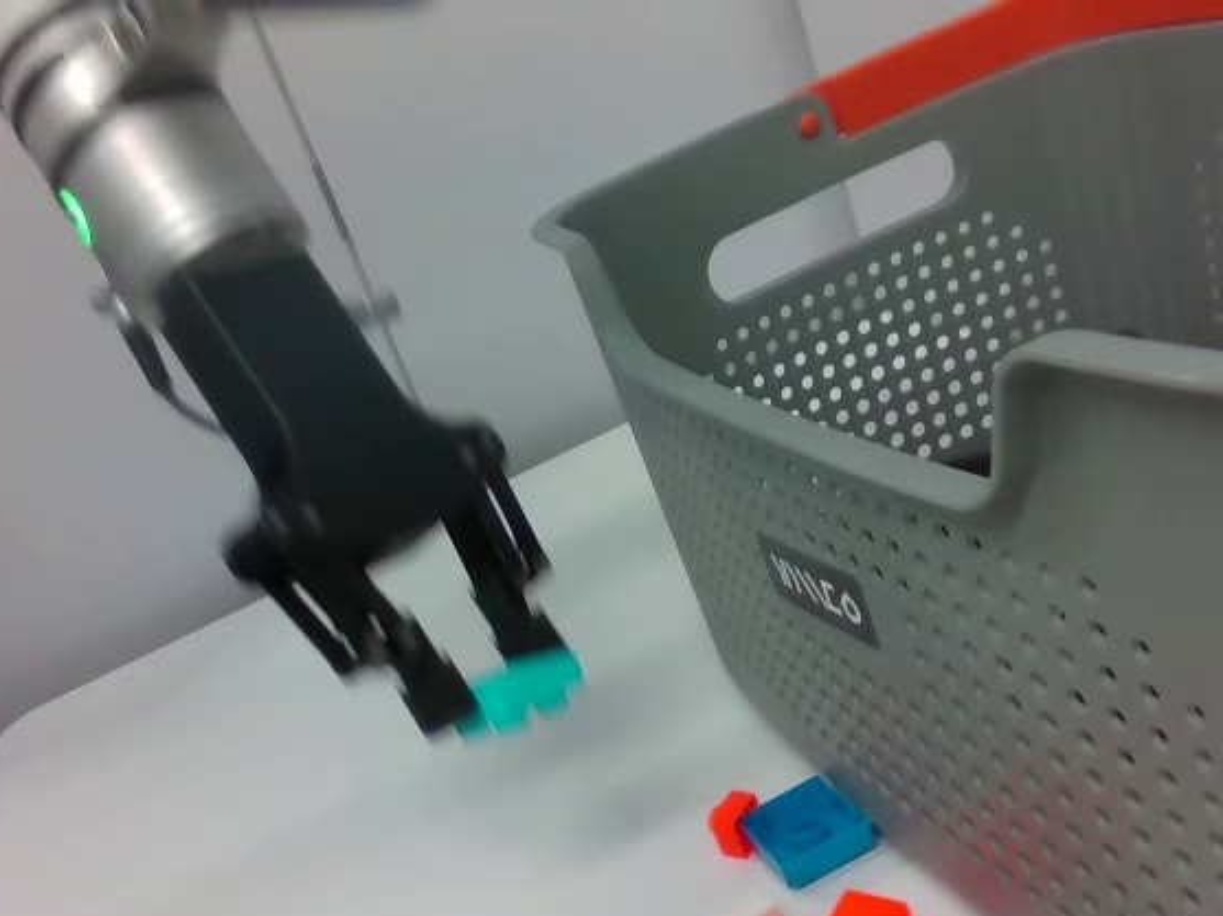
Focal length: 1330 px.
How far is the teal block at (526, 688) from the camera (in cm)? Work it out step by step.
True size ≈ 4.3 cm
Edge pixels: (457, 723), (577, 663)
Apparent size = √((577 - 457)² + (723 - 663)²) = 134 px
Depth = focal length · true size / apparent size = 1330 · 4.3 / 134 = 42.7 cm
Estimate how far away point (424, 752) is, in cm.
57.7
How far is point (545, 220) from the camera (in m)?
0.466
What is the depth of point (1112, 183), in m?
0.533
